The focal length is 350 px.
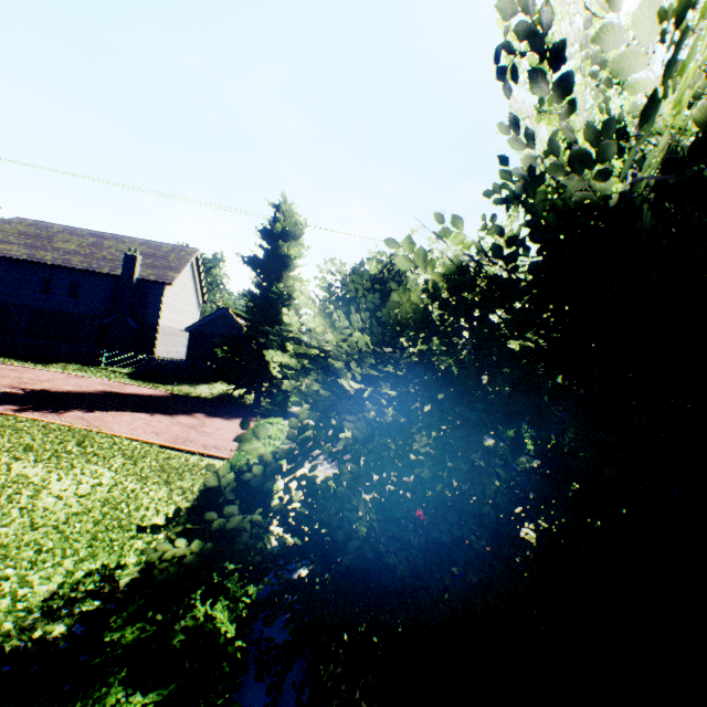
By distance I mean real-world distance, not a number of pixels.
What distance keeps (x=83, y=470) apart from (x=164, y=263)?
2575cm

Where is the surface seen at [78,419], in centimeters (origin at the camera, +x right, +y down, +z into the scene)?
(-1017, 244, 1310)

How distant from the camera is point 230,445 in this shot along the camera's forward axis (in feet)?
48.2

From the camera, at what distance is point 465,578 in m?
1.26

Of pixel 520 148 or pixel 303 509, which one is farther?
pixel 303 509

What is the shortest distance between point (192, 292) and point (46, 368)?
16.0m

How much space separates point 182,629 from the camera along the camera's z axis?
4.52ft

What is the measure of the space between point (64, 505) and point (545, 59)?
33.6 feet

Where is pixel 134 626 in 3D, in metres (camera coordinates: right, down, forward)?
(-2.05, 2.55, 3.30)

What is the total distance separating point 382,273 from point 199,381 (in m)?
21.4

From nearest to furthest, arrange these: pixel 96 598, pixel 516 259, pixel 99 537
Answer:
1. pixel 516 259
2. pixel 96 598
3. pixel 99 537

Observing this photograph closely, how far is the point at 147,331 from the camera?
28516 mm

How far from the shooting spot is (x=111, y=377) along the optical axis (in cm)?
2264

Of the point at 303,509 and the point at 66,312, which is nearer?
the point at 303,509

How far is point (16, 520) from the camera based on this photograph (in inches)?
260

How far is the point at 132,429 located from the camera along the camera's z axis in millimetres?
13547

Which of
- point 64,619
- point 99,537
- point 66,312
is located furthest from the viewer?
point 66,312

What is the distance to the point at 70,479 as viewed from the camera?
28.3ft

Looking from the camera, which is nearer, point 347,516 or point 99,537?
point 347,516

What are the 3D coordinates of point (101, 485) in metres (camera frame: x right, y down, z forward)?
(-6.21, 3.25, 8.70)

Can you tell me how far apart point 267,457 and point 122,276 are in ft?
106

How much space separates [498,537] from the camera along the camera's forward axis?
1591 millimetres

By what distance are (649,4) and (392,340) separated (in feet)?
28.1
